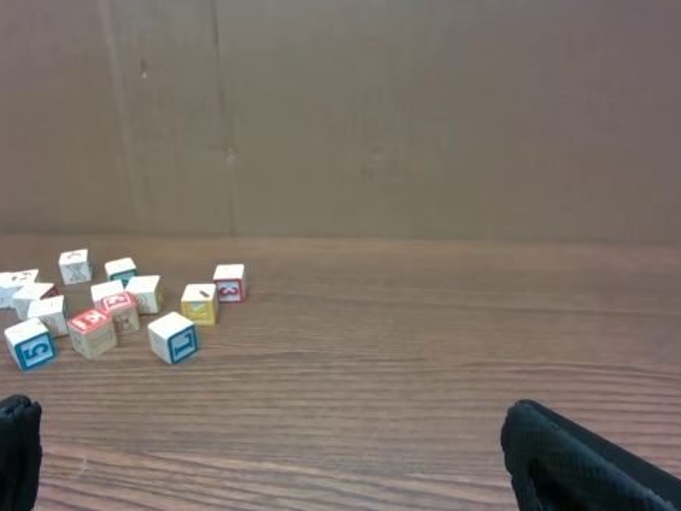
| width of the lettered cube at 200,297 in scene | 3 centimeters |
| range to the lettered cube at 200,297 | 44 centimeters |
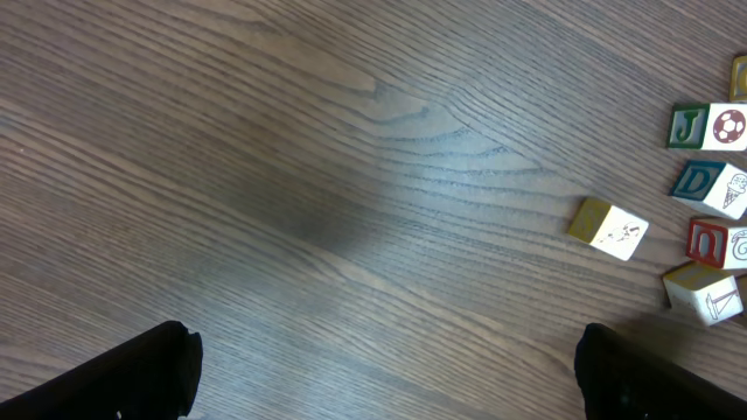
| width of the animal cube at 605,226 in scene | 3 centimeters |
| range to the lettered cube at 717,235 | 26 centimeters |
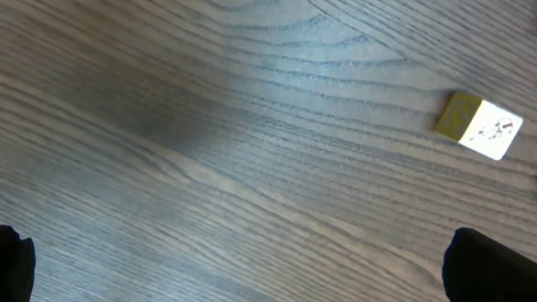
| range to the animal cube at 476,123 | 25 centimeters |
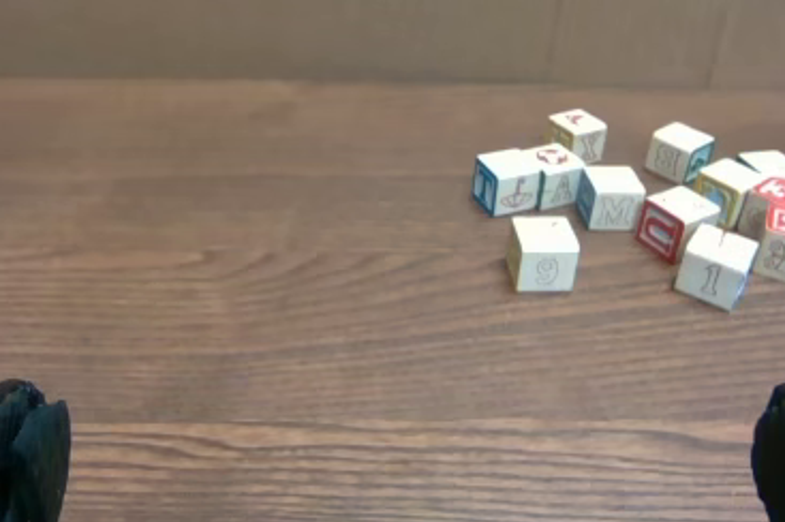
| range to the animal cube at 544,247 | 36 centimeters |
